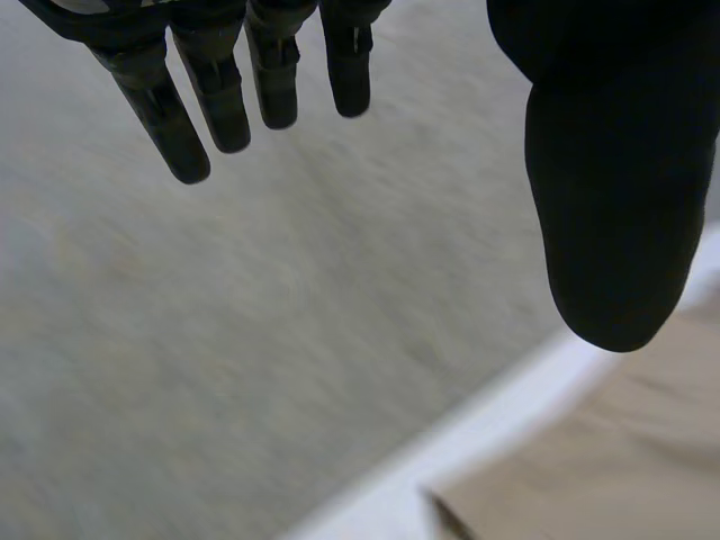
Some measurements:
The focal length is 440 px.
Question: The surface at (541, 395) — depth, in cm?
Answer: 52.6 centimeters

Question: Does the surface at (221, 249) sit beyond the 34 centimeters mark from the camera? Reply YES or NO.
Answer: YES

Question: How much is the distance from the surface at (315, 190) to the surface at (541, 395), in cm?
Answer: 39.9 centimeters

